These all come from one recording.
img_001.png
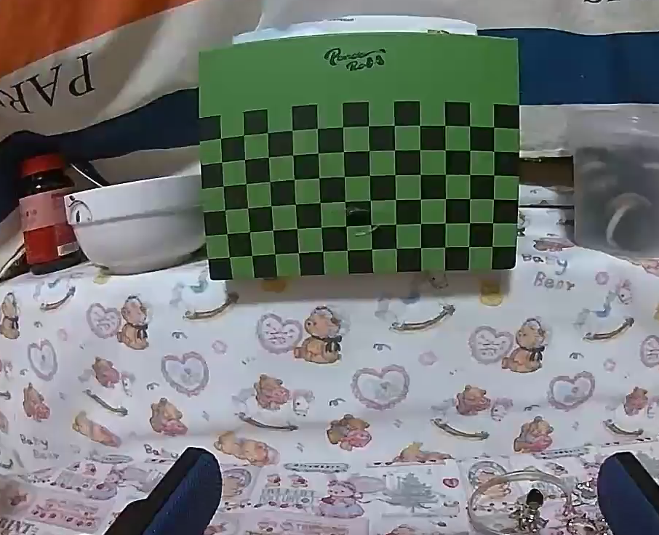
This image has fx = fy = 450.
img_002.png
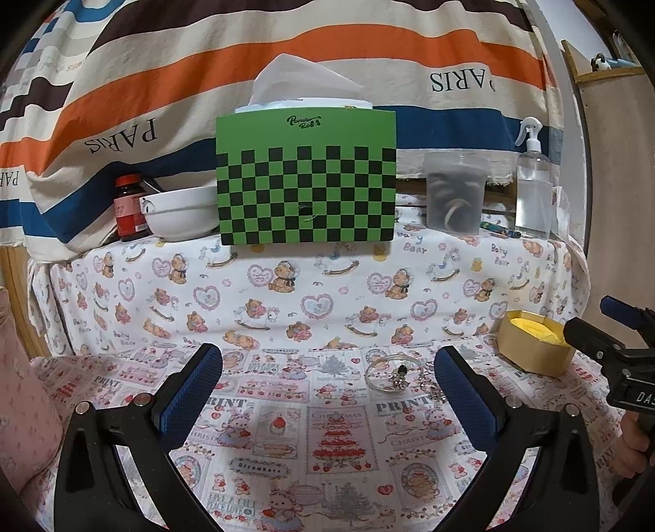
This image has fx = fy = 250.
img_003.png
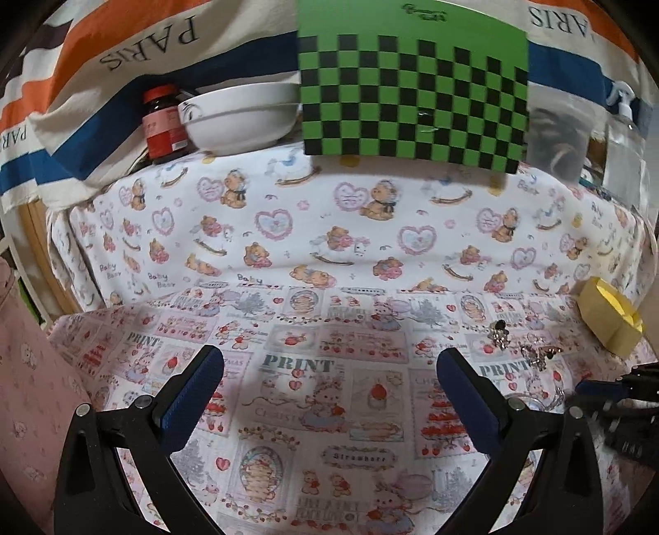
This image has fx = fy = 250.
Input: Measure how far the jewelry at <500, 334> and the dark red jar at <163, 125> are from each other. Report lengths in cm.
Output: 42.6
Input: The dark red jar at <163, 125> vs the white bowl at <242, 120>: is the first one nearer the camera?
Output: no
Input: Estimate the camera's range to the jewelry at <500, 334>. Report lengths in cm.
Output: 19.7
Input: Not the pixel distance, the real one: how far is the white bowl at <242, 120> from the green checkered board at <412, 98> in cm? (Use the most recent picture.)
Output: 12.8
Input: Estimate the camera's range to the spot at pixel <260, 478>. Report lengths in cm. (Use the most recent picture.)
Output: 11.0
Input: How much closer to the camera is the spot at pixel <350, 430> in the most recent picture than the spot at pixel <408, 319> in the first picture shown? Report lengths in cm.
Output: 12.7
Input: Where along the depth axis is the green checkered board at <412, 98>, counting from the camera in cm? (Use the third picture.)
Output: 13.2
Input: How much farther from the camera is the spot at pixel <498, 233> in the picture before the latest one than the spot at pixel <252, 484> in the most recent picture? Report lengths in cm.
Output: 20.8
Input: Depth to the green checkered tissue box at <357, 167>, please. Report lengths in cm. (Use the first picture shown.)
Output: 22.7
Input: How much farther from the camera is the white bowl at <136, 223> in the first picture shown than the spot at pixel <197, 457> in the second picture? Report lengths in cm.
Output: 12.4
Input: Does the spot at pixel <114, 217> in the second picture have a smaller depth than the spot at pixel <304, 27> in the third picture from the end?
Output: no
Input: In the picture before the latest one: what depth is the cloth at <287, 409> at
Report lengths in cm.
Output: 20.3
